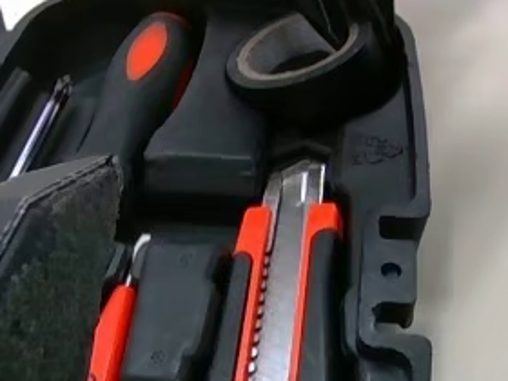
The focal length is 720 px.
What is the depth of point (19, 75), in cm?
23.5
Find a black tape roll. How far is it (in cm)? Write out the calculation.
Position in the image: (307, 84)
Opposite edges: (248, 102), (373, 39)
Size in pixels = √((373 − 248)² + (102 − 39)²) = 140 px
Real size ≈ 4.3 cm
Depth = focal length × real size / size in pixels = 720 × 4.3 / 140 = 22.1 cm
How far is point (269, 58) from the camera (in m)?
0.240
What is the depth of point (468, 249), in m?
0.240
